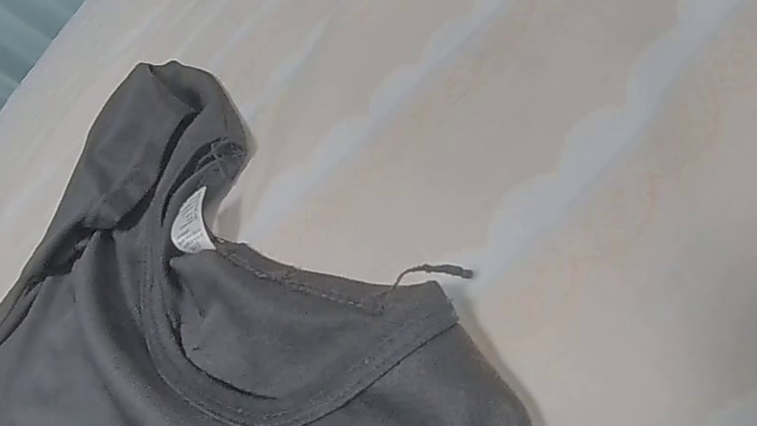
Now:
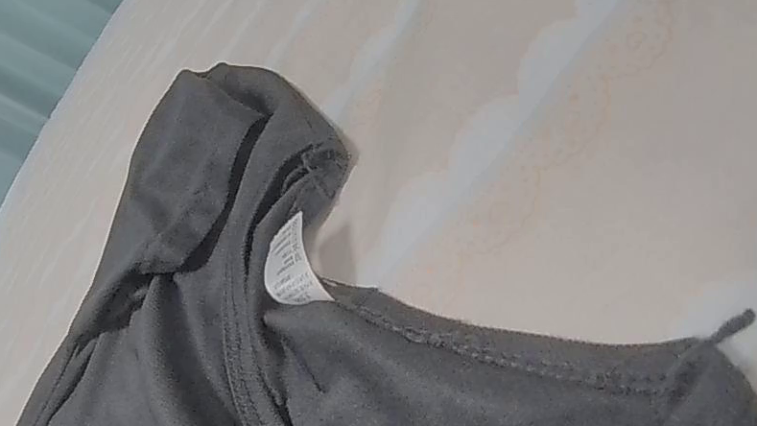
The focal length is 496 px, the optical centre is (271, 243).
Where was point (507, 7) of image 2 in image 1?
[376, 48]
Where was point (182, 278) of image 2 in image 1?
[118, 234]
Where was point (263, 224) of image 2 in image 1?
[176, 193]
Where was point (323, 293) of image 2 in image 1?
[210, 244]
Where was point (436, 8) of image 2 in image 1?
[331, 41]
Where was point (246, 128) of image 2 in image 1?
[178, 119]
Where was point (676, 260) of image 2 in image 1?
[426, 234]
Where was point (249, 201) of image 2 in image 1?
[171, 176]
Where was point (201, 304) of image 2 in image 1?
[129, 253]
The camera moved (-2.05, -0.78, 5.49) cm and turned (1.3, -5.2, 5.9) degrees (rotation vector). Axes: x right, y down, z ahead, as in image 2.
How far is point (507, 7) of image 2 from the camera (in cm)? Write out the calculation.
Same point in image 1: (376, 48)
Lens distortion: too large to triangulate
Depth by eye ≈ 13.5 cm
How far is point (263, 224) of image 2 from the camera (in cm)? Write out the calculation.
Same point in image 1: (176, 193)
Lens distortion: small
Without the rotation = (176, 193) rotated by (-1.3, 5.2, -5.9) degrees = (218, 213)
Shift in x = 218 - 263 = -45 px
Pixels from centre = 218 - 271 = -53 px
Depth = (focal length × move right - pixels from centre × move ahead) / shift = (496 × (-2.05) - (-53) × 5.49) / (-45) = (-1016.8 - (-290.97)) / (-45) = -725.83 / (-45) = 16.1 cm
